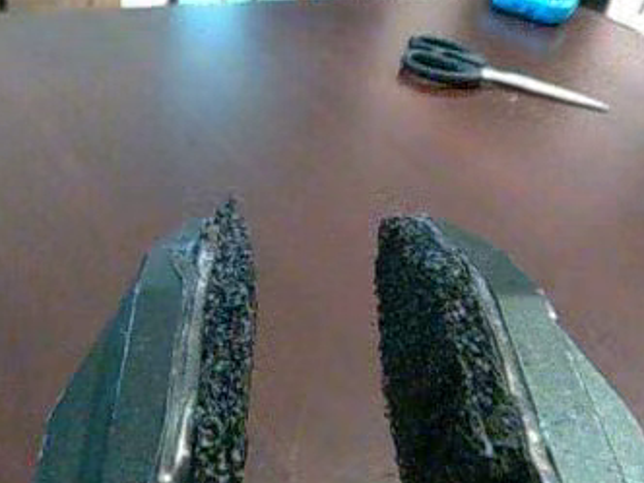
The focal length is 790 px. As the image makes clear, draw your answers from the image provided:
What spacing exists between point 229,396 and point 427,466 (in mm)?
23

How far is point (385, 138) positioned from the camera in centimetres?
43.4

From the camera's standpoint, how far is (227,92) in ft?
1.452

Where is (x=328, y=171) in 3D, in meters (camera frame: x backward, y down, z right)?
(-0.392, -0.035, 0.003)

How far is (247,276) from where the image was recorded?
9.4 centimetres

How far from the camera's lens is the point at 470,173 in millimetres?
422

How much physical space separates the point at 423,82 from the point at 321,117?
10.5 centimetres

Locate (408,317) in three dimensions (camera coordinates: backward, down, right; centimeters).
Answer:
(-9.7, 0.9, 1.0)

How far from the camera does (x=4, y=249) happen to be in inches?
11.46

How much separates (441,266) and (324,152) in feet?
1.049

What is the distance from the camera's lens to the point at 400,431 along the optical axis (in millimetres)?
98

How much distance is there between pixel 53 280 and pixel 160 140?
0.121 m

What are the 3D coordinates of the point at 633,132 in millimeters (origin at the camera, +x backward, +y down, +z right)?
(-517, -71, 198)

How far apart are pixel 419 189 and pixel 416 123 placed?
0.077 meters

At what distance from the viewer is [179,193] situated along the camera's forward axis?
1.138 ft

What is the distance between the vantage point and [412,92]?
49.6cm

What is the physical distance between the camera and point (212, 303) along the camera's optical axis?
0.084 meters
